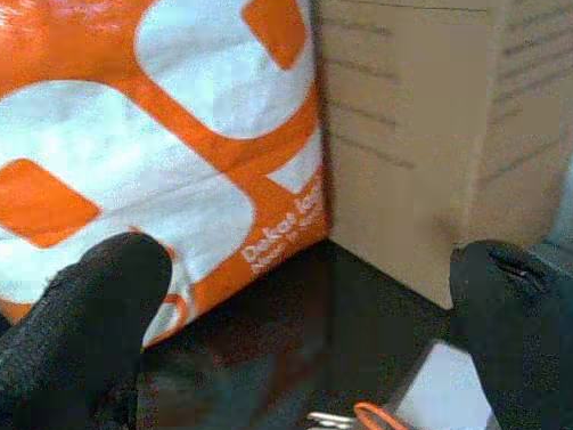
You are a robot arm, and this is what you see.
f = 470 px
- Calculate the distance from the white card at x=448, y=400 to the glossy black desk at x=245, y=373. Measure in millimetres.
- approx. 150 mm
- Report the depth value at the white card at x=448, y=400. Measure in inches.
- approx. 12.6 in
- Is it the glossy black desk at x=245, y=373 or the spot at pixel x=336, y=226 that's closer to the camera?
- the glossy black desk at x=245, y=373
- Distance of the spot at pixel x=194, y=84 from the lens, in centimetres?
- approx. 30.0 cm
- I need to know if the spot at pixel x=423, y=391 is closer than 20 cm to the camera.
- no
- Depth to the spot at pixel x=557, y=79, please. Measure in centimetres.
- approx. 31.7 cm
